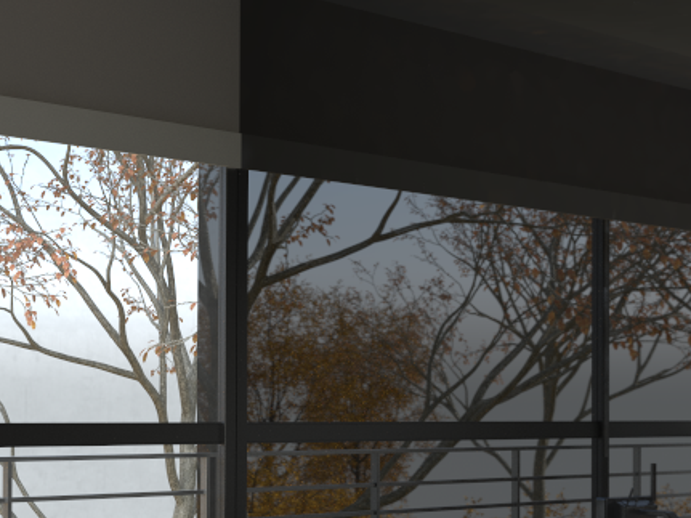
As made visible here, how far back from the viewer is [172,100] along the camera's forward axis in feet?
19.6

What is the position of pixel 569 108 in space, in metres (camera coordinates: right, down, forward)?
(0.74, -0.50, 4.98)

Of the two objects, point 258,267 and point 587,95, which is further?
point 258,267

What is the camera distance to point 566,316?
194 inches

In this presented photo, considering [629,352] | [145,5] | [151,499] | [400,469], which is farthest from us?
[151,499]

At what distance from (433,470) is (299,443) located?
74 centimetres

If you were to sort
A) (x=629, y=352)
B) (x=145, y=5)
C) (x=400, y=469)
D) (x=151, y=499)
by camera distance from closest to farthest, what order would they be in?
(x=629, y=352) < (x=400, y=469) < (x=145, y=5) < (x=151, y=499)

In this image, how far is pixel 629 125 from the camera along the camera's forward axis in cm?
481

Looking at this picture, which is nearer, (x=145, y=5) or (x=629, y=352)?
(x=629, y=352)

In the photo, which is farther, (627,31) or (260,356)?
(260,356)

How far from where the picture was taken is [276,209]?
6.01 metres

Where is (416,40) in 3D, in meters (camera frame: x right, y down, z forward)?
(0.26, -0.81, 5.52)

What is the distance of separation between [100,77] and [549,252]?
1960 millimetres

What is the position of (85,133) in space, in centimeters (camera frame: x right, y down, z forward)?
(-103, -50, 564)

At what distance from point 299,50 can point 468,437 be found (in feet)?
5.96

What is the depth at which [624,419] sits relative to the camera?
4.72 metres

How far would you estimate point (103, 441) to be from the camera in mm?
5632

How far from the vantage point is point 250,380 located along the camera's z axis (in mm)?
6051

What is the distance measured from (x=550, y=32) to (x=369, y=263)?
1122mm

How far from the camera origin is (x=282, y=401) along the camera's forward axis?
5.90 m

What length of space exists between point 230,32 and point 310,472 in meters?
1.93

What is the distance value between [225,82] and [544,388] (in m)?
2.10

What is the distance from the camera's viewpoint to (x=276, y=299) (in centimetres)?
597
